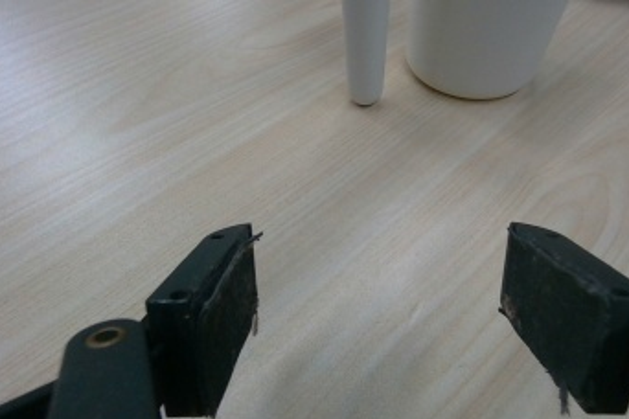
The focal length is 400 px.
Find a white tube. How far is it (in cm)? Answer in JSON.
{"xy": [361, 78], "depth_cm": 18.6}
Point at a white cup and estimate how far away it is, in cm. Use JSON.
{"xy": [477, 41], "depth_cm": 17.7}
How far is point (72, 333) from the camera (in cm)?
13.0
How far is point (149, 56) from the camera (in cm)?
23.0
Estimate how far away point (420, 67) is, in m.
0.20
